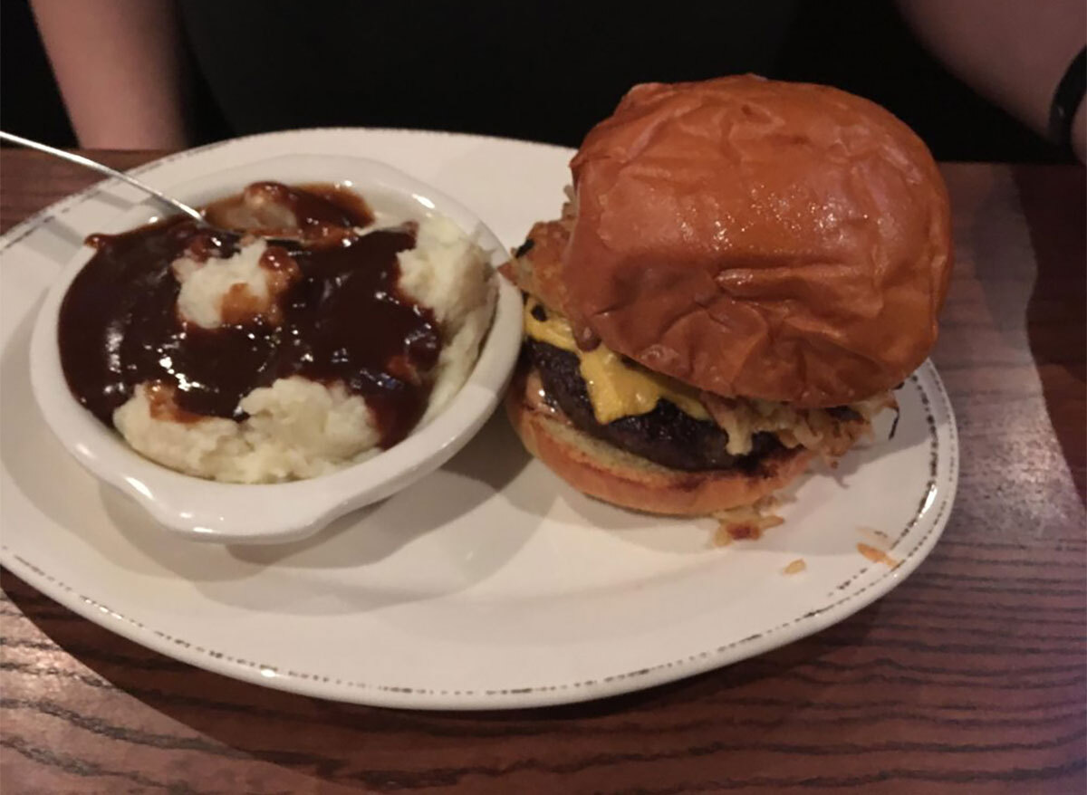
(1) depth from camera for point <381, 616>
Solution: 39.5 cm
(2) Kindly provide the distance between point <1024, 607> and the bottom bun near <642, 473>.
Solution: 12.8 cm
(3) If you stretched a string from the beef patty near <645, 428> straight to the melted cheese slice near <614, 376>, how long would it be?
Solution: 1.9 cm
